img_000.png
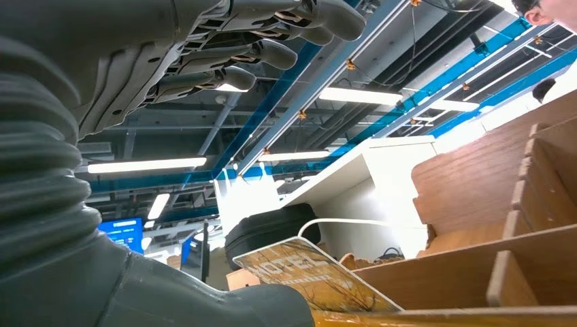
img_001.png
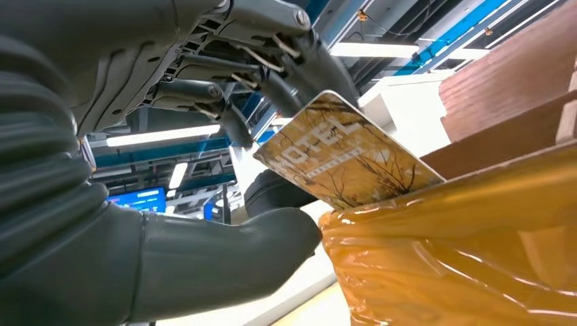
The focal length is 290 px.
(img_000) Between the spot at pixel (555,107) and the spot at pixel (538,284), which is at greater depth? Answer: the spot at pixel (555,107)
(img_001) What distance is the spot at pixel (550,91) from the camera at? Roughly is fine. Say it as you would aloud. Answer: one hundred seventy-six millimetres
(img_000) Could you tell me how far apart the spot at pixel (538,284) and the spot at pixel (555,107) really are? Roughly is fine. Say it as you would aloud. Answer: one hundred thirty-five millimetres
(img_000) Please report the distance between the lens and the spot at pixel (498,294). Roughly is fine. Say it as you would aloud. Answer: eighty-three millimetres
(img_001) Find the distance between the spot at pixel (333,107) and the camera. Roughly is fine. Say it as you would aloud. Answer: eighty-two millimetres
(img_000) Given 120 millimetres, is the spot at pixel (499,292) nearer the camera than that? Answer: yes
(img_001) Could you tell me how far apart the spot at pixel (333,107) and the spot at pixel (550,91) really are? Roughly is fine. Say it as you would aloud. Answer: one hundred seventy-six millimetres
